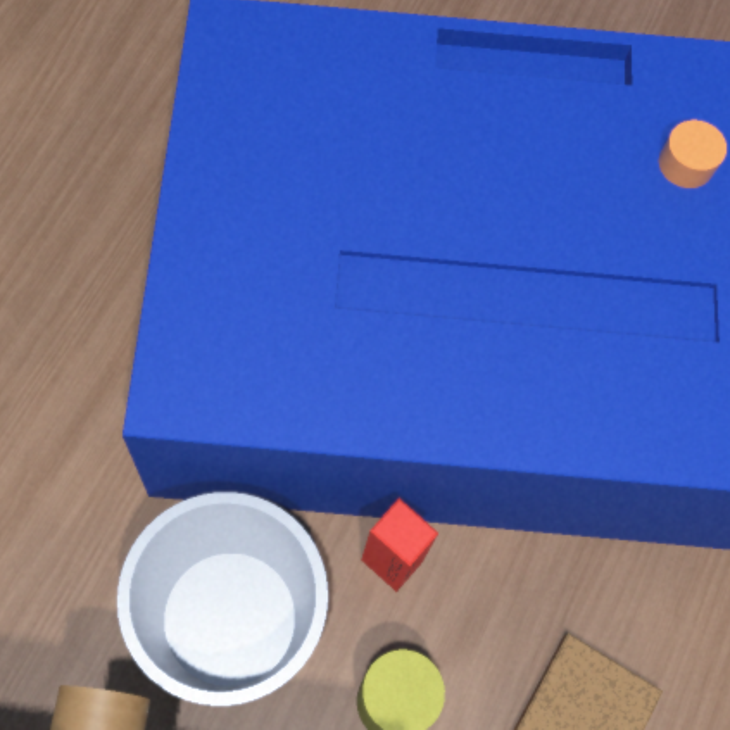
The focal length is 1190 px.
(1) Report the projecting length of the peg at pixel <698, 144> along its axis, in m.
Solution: 0.012
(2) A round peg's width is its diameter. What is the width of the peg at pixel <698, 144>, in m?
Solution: 0.019
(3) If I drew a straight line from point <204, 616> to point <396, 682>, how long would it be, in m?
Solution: 0.076
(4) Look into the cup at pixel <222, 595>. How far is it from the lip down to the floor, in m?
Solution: 0.048
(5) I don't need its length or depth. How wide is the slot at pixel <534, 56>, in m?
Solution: 0.017
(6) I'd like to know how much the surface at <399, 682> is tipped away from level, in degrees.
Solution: 0
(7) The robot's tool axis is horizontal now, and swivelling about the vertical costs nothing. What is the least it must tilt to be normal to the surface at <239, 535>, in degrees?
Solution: 9
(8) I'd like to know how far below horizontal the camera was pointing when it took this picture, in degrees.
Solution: 69
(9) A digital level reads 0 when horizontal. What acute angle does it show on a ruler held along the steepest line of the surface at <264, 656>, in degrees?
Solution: 1
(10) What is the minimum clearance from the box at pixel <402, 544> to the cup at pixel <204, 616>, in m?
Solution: 0.018
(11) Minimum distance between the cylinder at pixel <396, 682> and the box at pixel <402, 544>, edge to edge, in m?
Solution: 0.024
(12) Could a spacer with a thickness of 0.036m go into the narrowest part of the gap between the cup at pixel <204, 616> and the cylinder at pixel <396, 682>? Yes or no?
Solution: No.
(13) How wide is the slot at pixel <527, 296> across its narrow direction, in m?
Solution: 0.020
